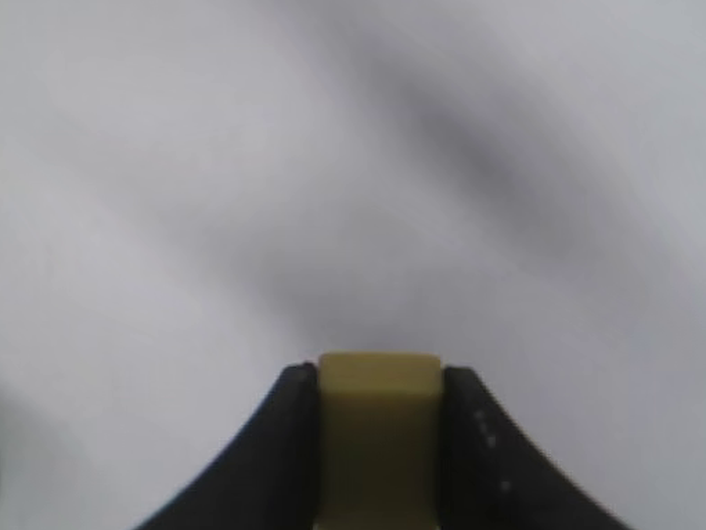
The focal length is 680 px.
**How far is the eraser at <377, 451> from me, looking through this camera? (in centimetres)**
The camera is 11.0 cm from the eraser at <377, 451>.

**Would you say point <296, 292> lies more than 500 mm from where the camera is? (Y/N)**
N

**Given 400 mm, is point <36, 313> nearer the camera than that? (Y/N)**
Y

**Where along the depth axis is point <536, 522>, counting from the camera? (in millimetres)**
74 mm or so.

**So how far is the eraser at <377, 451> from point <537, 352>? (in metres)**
Straight line: 0.117 m.

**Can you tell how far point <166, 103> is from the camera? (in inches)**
Looks like 7.5 in.

